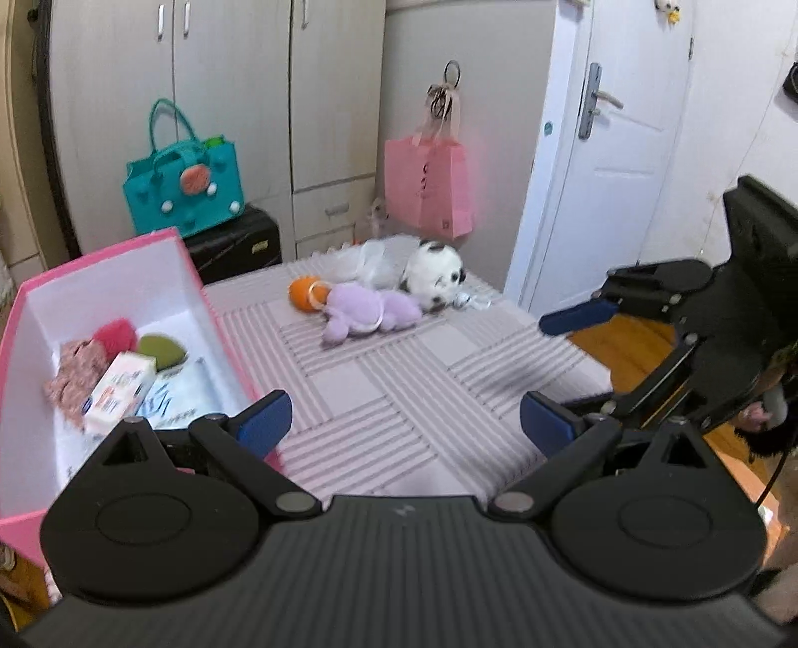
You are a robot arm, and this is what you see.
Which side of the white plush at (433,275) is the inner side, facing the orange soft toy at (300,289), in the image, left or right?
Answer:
left
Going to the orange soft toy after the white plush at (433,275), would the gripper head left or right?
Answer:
left
